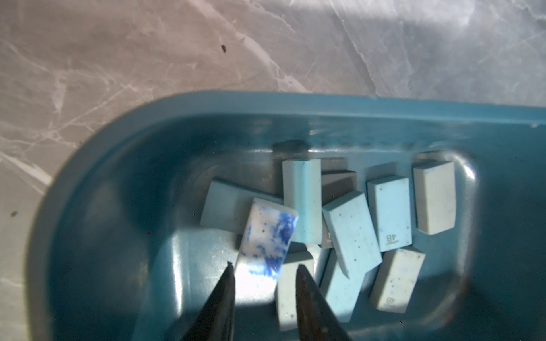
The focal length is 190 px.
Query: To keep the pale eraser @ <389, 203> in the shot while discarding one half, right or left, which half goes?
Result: left
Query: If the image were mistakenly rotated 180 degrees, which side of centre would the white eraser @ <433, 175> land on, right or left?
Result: left
